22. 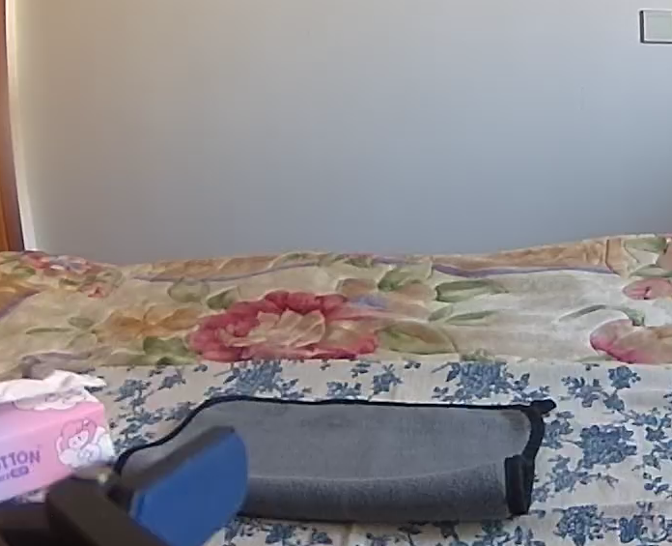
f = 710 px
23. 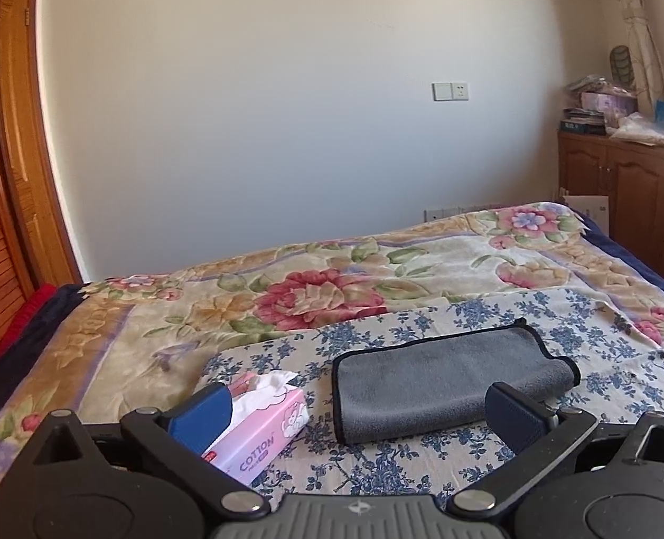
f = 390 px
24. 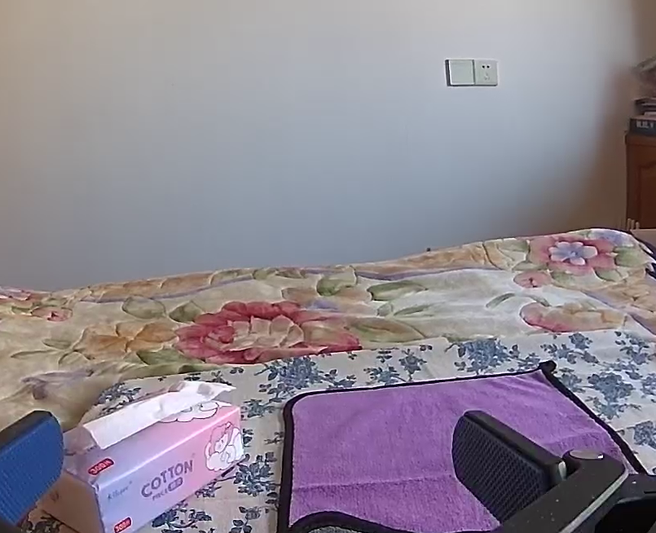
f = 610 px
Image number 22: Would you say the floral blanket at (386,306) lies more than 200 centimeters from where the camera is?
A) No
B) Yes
A) No
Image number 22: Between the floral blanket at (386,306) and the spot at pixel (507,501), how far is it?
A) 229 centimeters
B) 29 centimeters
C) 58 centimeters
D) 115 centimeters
C) 58 centimeters
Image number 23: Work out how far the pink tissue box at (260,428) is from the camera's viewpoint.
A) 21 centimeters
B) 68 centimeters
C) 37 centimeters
C) 37 centimeters
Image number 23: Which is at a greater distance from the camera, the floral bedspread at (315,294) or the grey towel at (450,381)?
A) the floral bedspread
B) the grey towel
A) the floral bedspread
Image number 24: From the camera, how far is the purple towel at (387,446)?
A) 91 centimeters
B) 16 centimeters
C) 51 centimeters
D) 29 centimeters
C) 51 centimeters
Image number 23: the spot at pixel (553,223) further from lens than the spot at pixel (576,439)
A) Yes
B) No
A) Yes
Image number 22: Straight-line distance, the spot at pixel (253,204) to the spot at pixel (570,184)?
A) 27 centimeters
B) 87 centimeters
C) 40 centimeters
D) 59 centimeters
B) 87 centimeters
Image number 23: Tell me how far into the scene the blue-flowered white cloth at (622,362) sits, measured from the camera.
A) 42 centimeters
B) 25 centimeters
A) 42 centimeters
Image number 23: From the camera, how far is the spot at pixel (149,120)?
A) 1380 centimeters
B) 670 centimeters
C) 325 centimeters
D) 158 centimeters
D) 158 centimeters
